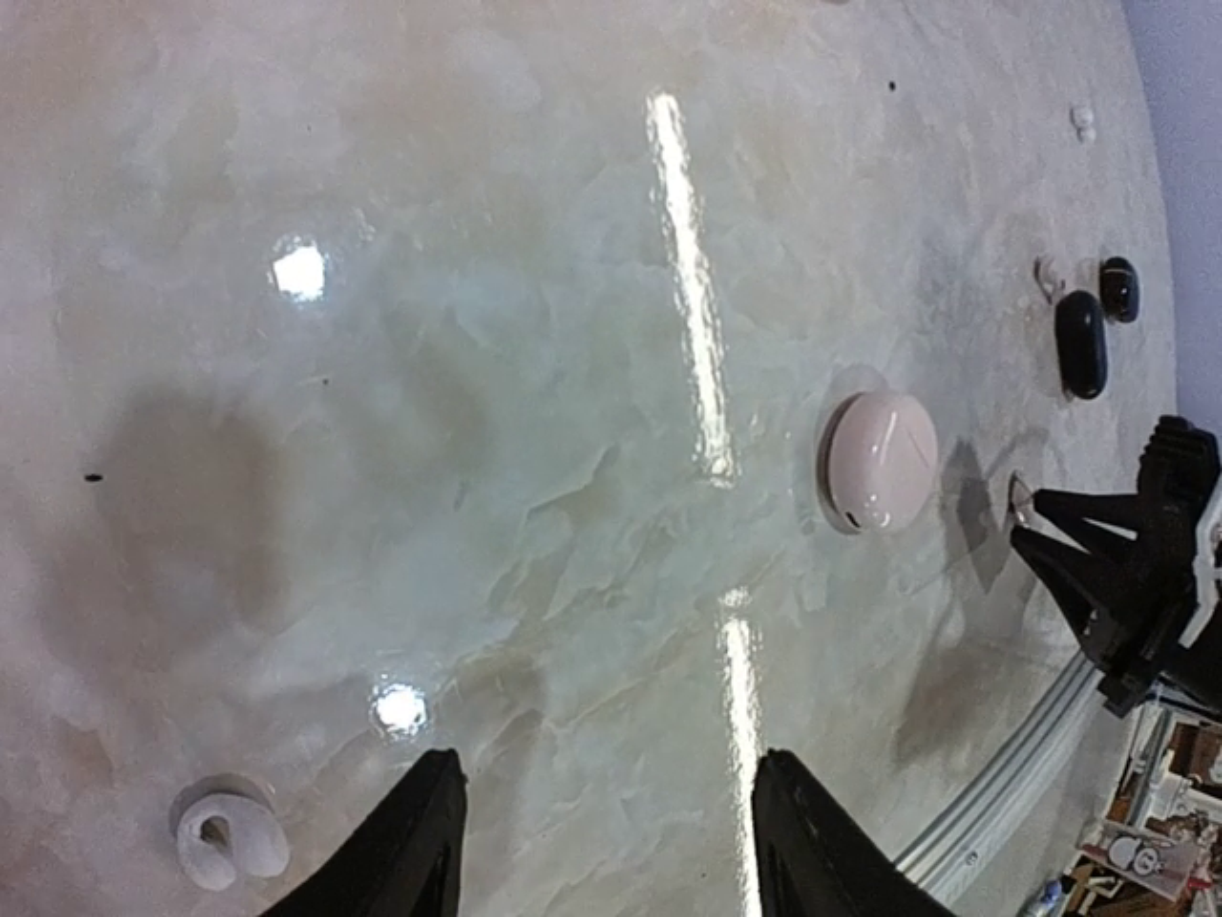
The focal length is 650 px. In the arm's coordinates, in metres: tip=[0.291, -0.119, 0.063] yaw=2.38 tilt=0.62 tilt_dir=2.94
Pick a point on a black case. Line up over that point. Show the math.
Black case: at (1077, 342)
Spot straight below the gripper: (465, 643)
Error right in the picture ≈ 0.348 m
Error up in the picture ≈ 0.089 m
Picture right, in the arm's axes = (cos(yaw), sin(yaw)) = (cos(2.38), sin(2.38)) = (-0.724, 0.690)
Picture up, in the arm's axes = (-sin(yaw), cos(yaw)) = (-0.690, -0.724)
Move = error right × picture right + error up × picture up = 0.348 × (-0.724, 0.690) + 0.089 × (-0.690, -0.724) = (-0.313, 0.176) m
Goal = tip + move = (0.291, -0.119) + (-0.313, 0.176) = (-0.022, 0.057) m
Length of the move = √((-0.313)² + 0.176²) = 0.359 m
Lined up before the move (within 0.02 m)? 0.359 ≥ 0.02, so no
